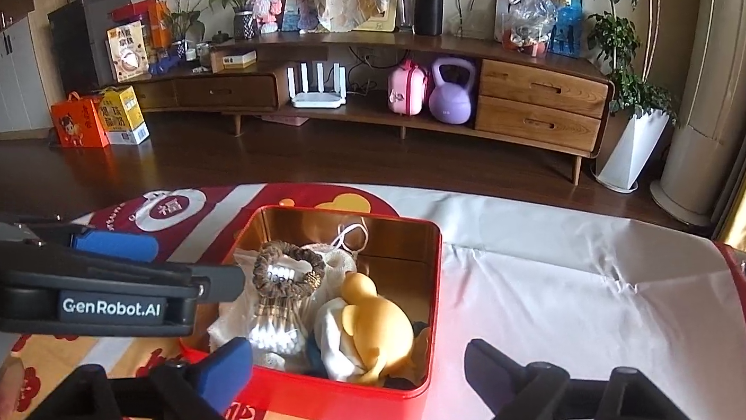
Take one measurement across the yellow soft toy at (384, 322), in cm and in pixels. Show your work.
Real size ~ 4.5 cm
Edges: (343, 331), (407, 318)
Apparent size = sqrt((407 - 343)**2 + (331 - 318)**2) = 65 px
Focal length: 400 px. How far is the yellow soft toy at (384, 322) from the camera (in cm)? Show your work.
Distance from the camera = focal length * real size / apparent size = 400 * 4.5 / 65 = 27.7 cm
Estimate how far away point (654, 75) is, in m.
1.15
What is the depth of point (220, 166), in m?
1.58
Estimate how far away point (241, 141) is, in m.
1.74
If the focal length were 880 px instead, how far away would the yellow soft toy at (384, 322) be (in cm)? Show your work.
Distance from the camera = focal length * real size / apparent size = 880 * 4.5 / 65 = 60.9 cm
